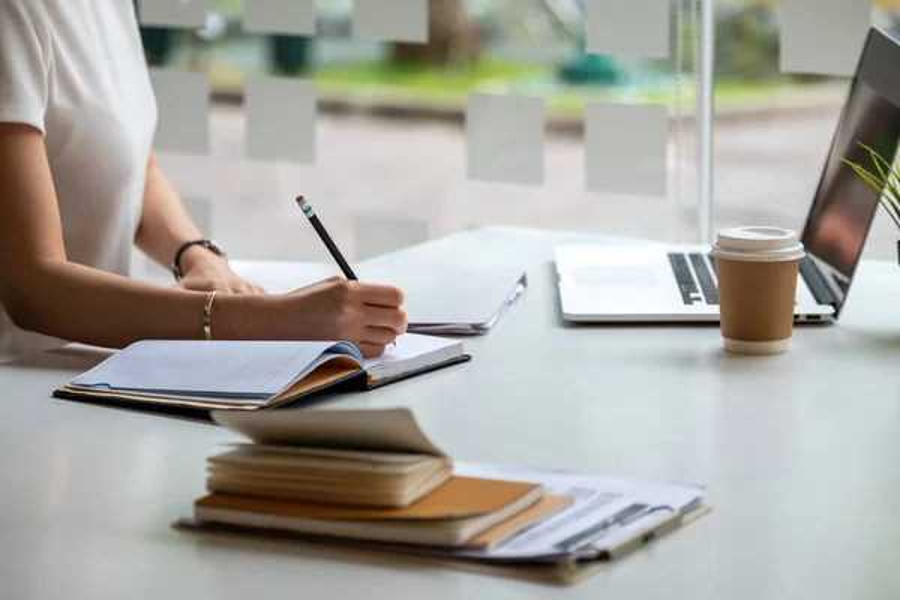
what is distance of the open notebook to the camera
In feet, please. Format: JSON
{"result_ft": 5.4}
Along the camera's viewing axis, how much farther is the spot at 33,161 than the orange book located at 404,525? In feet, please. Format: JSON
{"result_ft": 1.9}
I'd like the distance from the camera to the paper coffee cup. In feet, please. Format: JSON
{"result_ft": 6.0}
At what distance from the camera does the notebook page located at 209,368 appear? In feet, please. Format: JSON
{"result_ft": 5.5}
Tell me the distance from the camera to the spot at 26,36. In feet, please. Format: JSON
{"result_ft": 6.5}
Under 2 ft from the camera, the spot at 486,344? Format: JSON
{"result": false}
